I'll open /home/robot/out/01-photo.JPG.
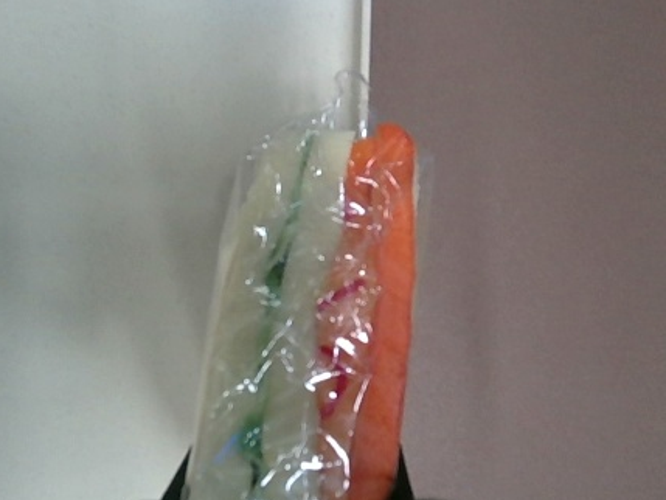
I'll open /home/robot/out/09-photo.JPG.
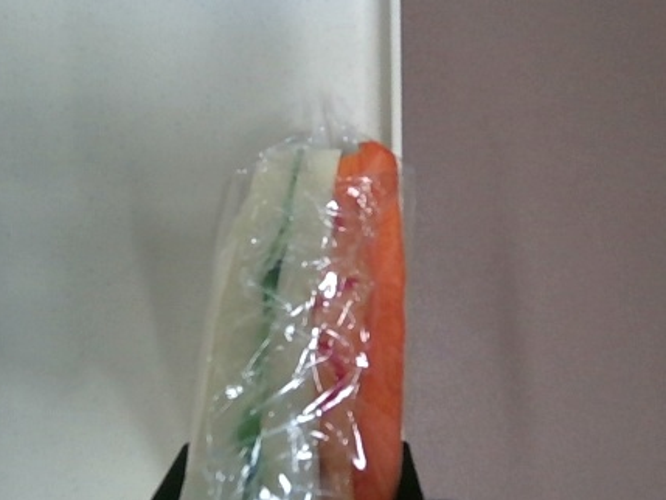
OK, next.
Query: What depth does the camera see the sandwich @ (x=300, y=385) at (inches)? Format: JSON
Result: {"answer_in": 4.7}
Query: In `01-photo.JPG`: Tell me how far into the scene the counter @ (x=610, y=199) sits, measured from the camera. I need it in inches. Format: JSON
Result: {"answer_in": 9.8}
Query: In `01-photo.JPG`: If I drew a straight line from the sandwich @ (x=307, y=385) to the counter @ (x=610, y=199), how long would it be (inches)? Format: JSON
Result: {"answer_in": 7.2}
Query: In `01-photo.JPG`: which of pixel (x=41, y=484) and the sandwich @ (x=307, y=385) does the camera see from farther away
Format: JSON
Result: {"answer": "pixel (x=41, y=484)"}
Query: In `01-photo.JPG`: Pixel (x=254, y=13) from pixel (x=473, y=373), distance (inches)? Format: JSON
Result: {"answer_in": 6.5}
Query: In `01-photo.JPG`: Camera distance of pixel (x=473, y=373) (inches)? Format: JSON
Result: {"answer_in": 9.5}
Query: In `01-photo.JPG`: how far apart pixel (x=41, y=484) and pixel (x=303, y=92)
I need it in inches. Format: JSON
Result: {"answer_in": 6.9}
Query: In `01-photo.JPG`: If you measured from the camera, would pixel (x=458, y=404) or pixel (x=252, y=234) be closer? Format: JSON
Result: {"answer": "pixel (x=252, y=234)"}
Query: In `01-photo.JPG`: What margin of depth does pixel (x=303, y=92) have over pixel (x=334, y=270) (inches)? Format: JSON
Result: {"answer_in": 3.8}
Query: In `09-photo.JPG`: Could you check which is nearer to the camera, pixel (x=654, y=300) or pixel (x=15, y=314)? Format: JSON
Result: {"answer": "pixel (x=15, y=314)"}
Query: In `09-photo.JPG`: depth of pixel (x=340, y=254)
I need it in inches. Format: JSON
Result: {"answer_in": 5.2}
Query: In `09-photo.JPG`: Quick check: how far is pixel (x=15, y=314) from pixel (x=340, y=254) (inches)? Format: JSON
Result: {"answer_in": 4.8}
